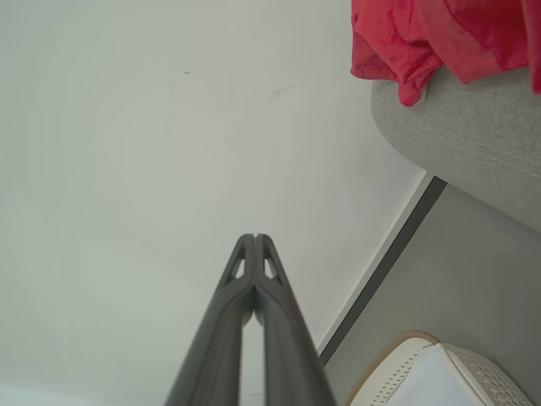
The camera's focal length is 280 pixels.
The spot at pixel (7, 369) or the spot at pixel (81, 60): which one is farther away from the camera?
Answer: The spot at pixel (7, 369)
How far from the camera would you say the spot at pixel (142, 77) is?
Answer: 480 mm
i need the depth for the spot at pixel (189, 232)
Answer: 605 mm
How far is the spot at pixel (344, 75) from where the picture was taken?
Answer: 522 mm
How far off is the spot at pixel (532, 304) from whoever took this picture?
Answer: 414 mm
